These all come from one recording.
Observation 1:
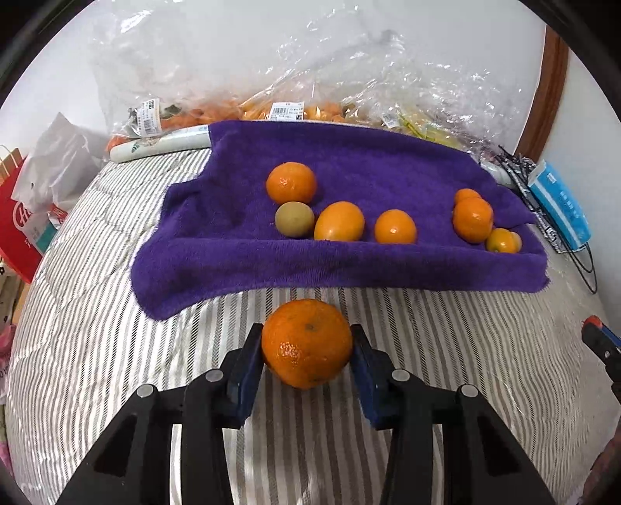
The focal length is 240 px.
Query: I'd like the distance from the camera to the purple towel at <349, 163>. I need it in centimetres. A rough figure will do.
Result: 25 cm
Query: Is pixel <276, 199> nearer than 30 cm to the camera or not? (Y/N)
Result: Y
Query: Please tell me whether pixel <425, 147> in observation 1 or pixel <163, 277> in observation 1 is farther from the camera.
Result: pixel <425, 147> in observation 1
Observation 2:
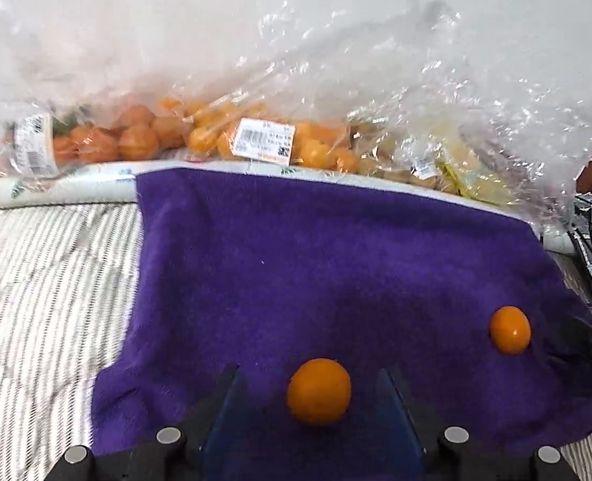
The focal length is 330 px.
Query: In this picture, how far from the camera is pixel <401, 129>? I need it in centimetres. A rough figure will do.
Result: 30 cm
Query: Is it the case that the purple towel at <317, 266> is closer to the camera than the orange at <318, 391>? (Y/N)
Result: N
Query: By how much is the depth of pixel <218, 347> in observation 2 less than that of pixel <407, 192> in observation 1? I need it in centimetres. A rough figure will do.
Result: 6 cm
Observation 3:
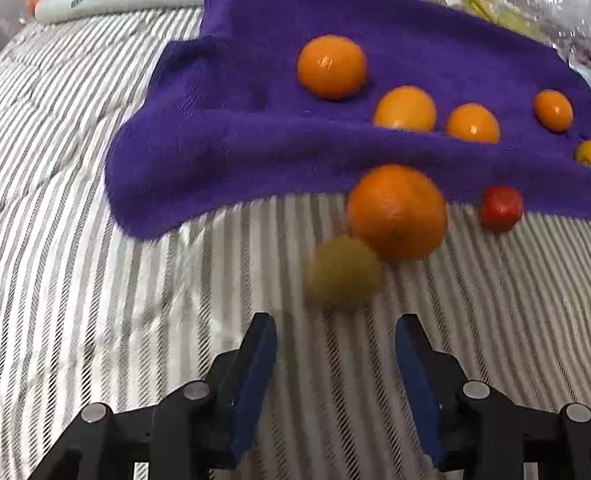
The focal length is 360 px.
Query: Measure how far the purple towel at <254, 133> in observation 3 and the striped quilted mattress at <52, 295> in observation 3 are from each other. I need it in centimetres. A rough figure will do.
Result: 11 cm
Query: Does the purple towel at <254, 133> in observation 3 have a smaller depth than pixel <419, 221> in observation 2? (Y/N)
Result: Y
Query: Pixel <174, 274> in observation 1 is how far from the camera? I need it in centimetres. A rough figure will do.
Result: 12 cm
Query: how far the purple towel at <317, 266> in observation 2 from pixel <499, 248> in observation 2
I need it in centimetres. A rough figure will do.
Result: 19 cm
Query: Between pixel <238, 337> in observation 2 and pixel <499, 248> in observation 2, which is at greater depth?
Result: pixel <499, 248> in observation 2
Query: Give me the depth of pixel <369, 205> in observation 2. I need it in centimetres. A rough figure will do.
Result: 25 cm
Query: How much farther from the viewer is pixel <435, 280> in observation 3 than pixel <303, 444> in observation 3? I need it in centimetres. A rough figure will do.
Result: 4 cm
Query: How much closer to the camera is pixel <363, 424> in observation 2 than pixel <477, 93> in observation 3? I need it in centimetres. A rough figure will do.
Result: 8 cm
